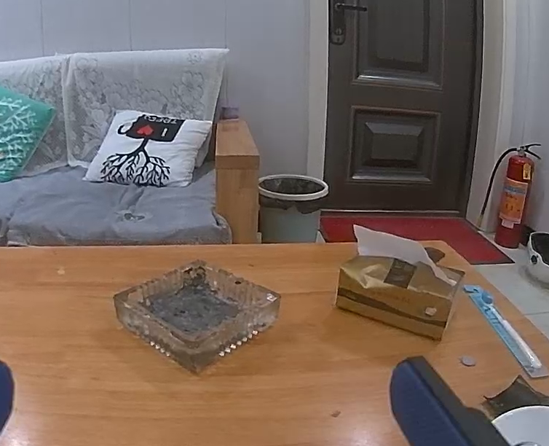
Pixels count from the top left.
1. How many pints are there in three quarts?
There are six pints in three quarts.
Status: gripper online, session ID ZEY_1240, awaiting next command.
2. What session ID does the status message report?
The session ID reported is ZEY_1240.
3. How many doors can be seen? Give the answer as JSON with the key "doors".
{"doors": 1}
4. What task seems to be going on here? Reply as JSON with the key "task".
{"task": "handling or tidying items on a wooden table"}
5. what depth is pixel <375, 205> at
[centimeters] Format: JSON
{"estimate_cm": 233.0}
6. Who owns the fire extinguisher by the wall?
The photo doesn't show who owns the fire extinguisher, so I can't tell.
